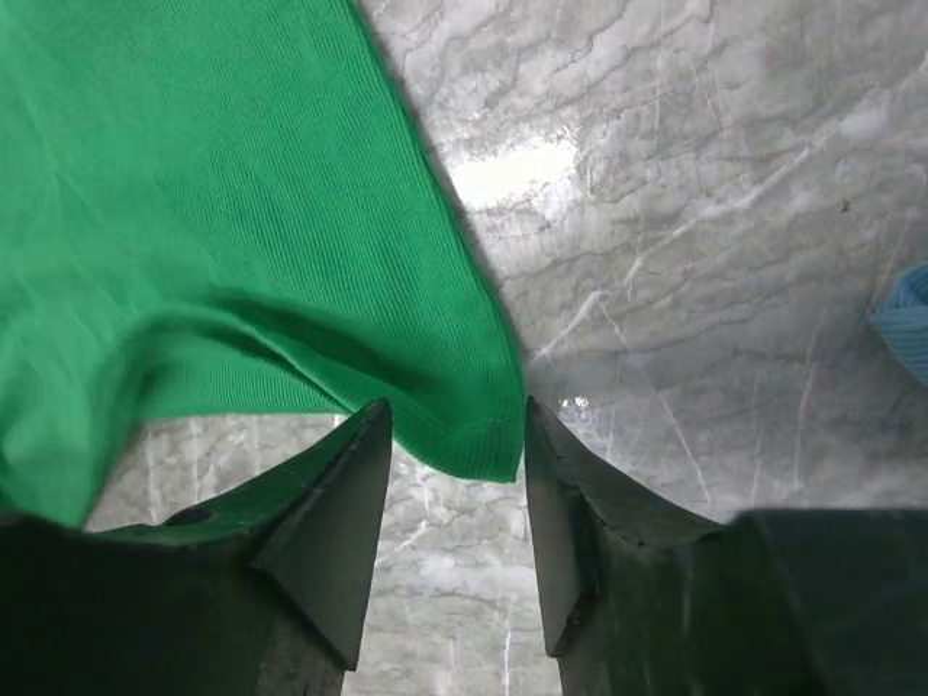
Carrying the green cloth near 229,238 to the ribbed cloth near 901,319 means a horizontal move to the right in the frame.
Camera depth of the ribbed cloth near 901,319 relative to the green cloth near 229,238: closer.
